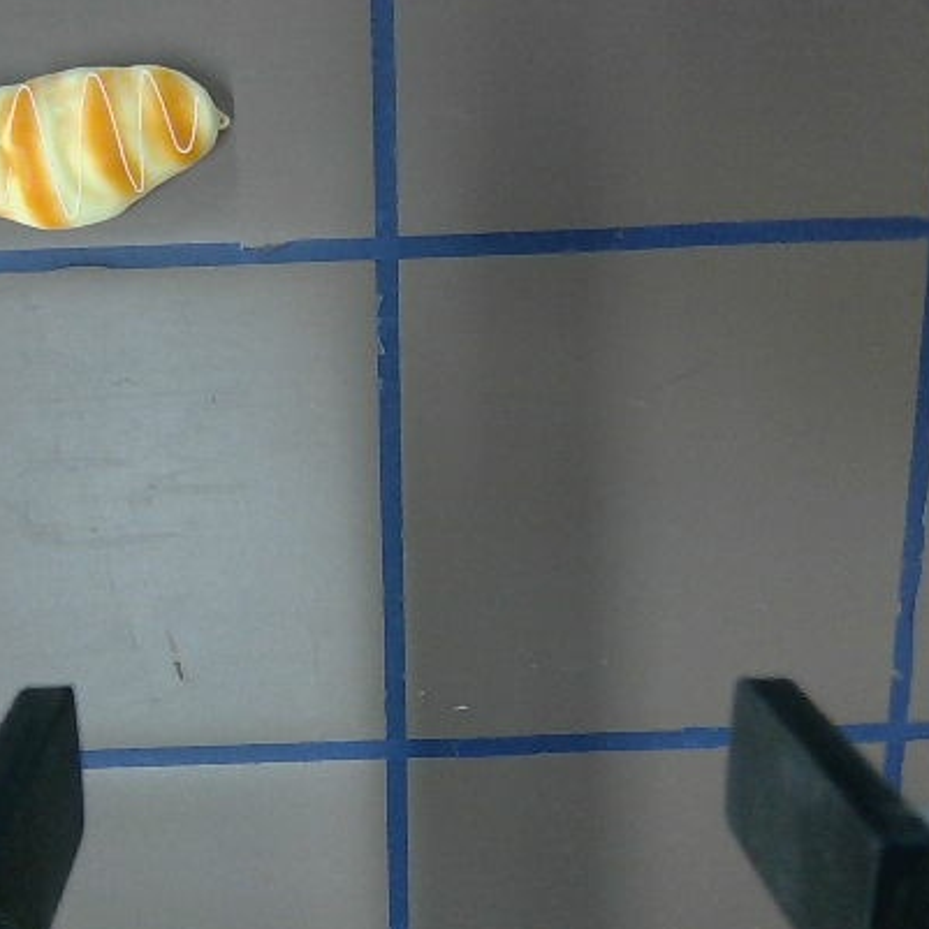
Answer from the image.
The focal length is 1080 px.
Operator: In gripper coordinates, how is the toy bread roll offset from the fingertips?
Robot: Left by 4.8in / up by 3.8in / forward by 11.6in.
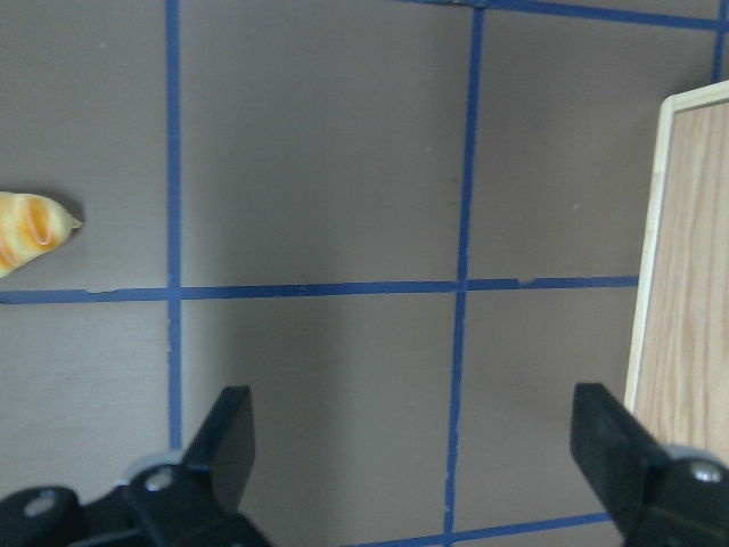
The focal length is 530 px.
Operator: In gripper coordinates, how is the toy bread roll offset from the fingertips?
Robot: Left by 9.3in / up by 1.1in / forward by 7.7in.
